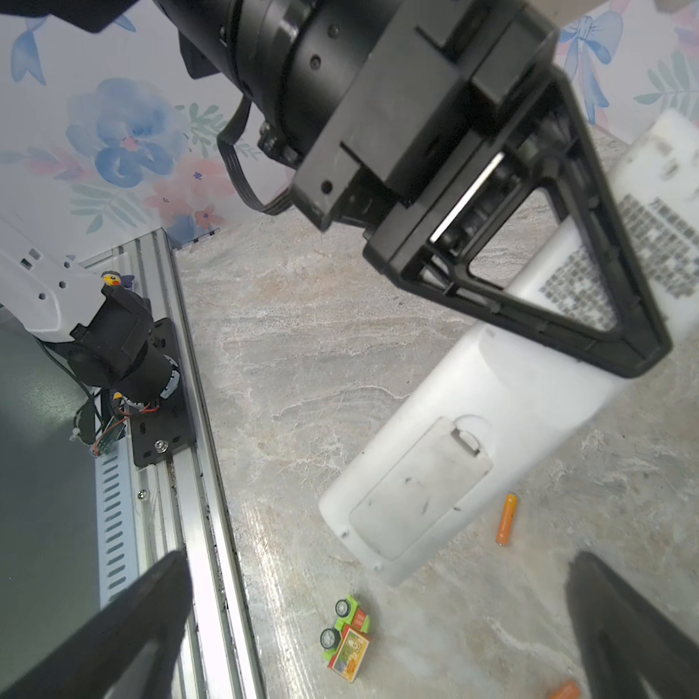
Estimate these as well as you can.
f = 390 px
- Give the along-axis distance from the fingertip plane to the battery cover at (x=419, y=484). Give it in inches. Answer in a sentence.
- Moving straight along its axis, the tool tip reaches the level of the battery cover at (x=419, y=484) after 1.9 inches.
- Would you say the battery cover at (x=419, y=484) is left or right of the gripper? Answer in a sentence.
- Measured against the claw, the battery cover at (x=419, y=484) lies right.
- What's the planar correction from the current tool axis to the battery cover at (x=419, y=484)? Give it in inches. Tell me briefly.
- Go 0.6 inches to the right and 0.8 inches down.
